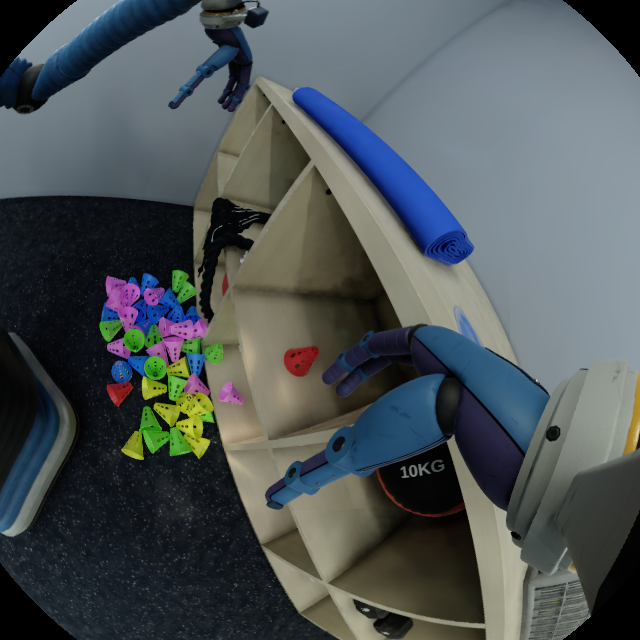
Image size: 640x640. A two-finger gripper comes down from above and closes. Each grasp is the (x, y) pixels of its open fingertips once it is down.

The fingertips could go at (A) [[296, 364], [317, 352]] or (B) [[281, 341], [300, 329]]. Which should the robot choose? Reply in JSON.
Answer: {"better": "A", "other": "misses"}

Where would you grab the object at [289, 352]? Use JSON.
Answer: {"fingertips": [[297, 343], [313, 368]]}

